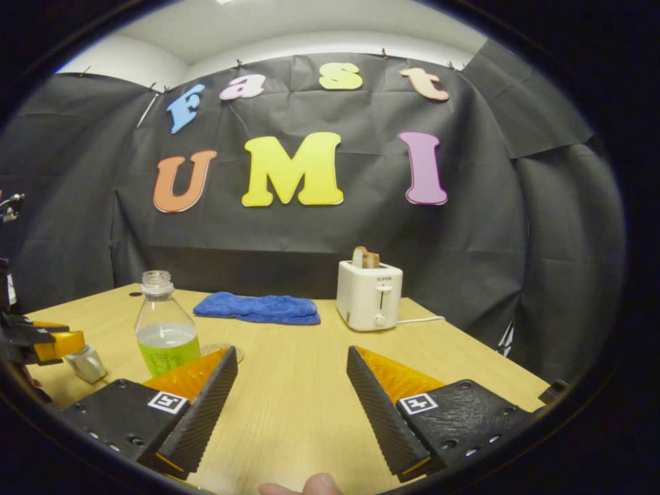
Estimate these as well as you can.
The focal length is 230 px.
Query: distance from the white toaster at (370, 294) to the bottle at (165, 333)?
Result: 0.398 metres
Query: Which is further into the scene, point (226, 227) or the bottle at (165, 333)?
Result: point (226, 227)
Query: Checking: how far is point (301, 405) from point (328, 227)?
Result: 0.568 metres
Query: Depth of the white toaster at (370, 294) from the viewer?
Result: 0.460 metres
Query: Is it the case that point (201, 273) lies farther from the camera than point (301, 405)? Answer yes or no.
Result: yes
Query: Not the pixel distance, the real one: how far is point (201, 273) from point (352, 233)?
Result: 0.576 metres
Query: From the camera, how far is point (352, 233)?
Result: 0.685 metres
